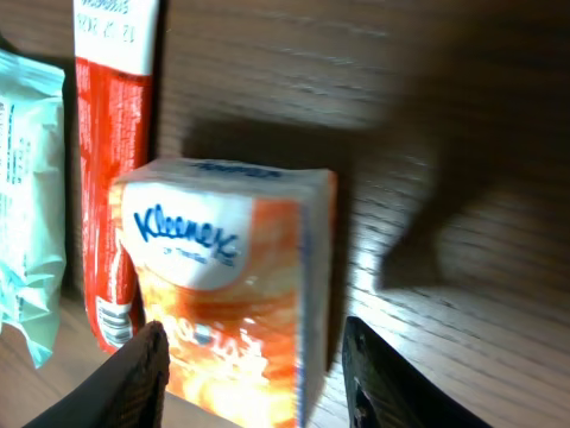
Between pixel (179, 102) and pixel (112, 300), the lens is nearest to pixel (179, 102).
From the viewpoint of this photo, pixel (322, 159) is 9.9 centimeters away.
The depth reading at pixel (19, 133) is 12.5 centimeters.
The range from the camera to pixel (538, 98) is 7.7 centimeters.
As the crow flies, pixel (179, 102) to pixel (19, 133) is 6.4 centimeters.
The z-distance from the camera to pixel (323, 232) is 9.6 centimeters.
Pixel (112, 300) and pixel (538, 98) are 14.0 centimeters apart.
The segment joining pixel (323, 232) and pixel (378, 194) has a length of 1.6 centimeters.
